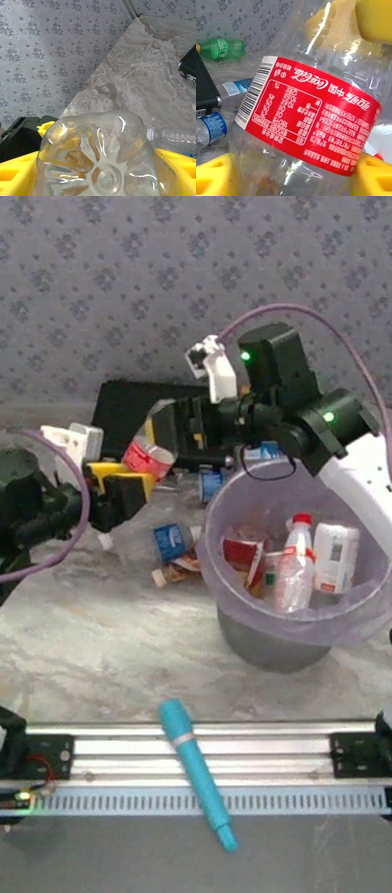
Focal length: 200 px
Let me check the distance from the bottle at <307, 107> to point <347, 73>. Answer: 0.019 m
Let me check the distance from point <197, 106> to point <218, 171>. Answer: 0.367 m
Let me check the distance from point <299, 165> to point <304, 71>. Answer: 0.032 m
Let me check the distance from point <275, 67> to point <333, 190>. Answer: 0.051 m
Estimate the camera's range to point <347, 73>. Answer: 0.071 m
